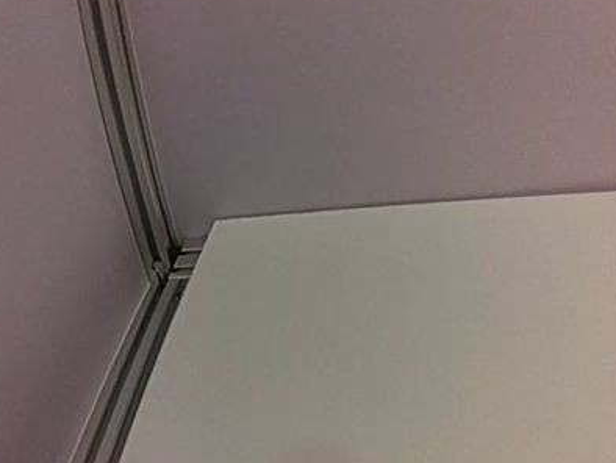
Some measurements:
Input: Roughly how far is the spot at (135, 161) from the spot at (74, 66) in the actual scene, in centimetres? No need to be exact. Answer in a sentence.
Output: Going straight from the spot at (135, 161) to the spot at (74, 66) covers 11 cm.
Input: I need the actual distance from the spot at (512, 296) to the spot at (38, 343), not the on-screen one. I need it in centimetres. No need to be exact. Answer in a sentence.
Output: A string stretched from the spot at (512, 296) to the spot at (38, 343) would measure 33 cm.
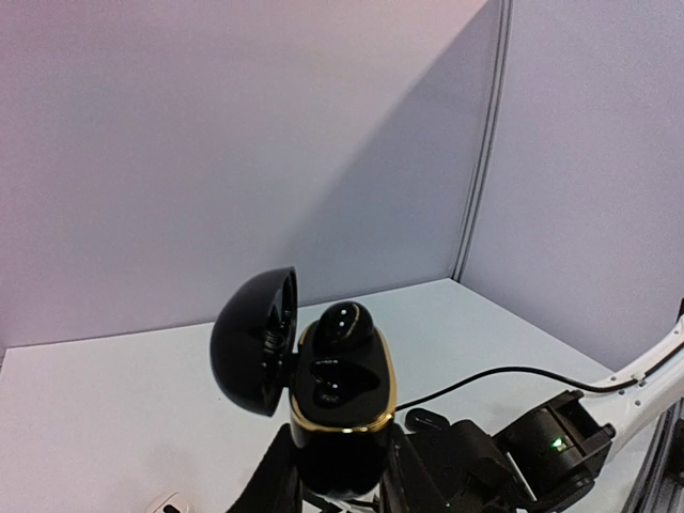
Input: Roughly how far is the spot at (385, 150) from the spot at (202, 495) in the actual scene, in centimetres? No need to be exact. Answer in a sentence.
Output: Going straight from the spot at (385, 150) to the spot at (202, 495) covers 70 cm.
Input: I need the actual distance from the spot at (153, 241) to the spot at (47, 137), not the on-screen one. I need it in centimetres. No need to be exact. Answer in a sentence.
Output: A string stretched from the spot at (153, 241) to the spot at (47, 137) would measure 24 cm.
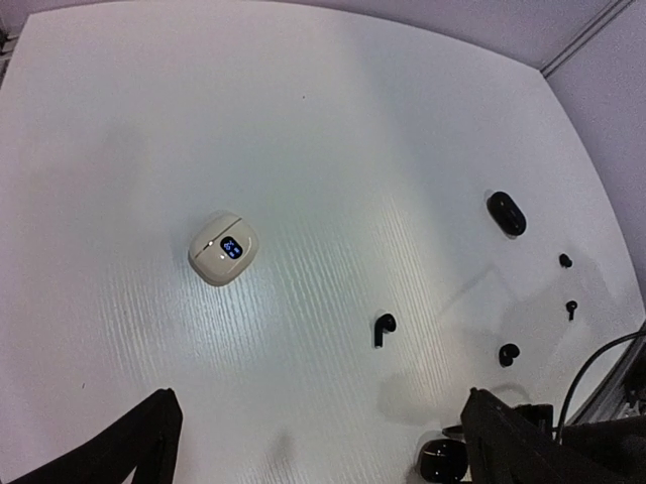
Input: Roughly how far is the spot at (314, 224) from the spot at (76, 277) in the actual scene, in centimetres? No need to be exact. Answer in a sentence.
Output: Going straight from the spot at (314, 224) to the spot at (76, 277) covers 22 cm.
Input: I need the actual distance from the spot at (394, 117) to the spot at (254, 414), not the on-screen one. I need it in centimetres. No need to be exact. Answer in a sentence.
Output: A string stretched from the spot at (394, 117) to the spot at (254, 414) would measure 37 cm.
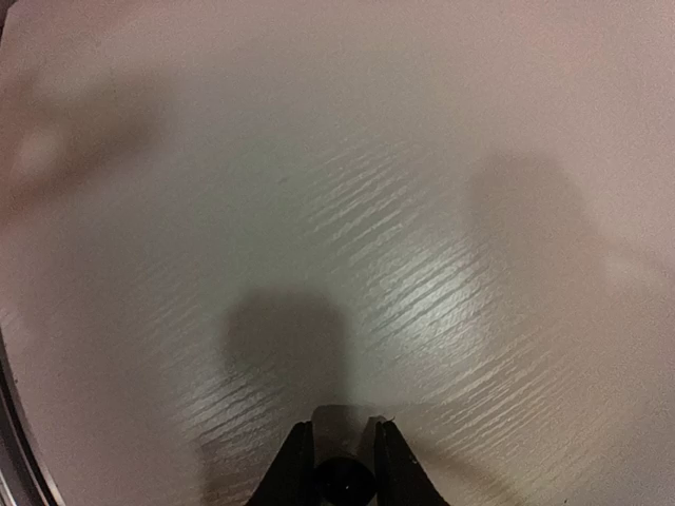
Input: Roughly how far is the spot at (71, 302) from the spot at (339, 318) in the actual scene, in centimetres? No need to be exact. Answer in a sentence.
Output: Going straight from the spot at (71, 302) to the spot at (339, 318) covers 10 cm.
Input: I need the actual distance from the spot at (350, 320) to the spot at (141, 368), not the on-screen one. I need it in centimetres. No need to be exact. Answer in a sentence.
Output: A string stretched from the spot at (350, 320) to the spot at (141, 368) would measure 7 cm.
